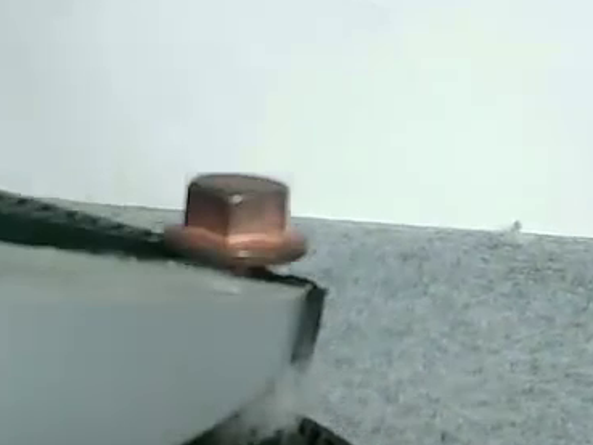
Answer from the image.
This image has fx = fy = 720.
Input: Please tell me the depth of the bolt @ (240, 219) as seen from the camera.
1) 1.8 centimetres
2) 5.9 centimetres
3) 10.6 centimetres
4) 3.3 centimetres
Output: 3
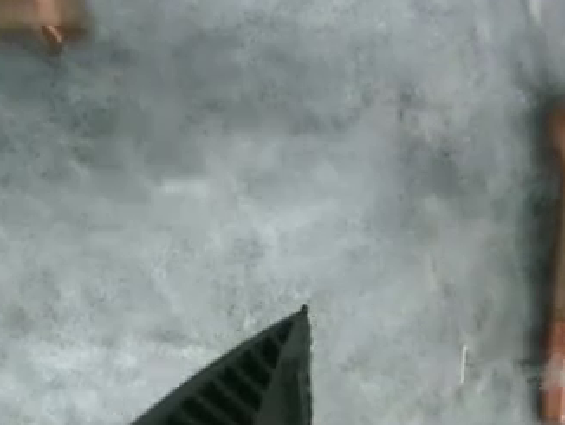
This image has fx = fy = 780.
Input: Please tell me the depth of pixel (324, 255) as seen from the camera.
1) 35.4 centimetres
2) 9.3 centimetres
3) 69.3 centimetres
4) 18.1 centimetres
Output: 4
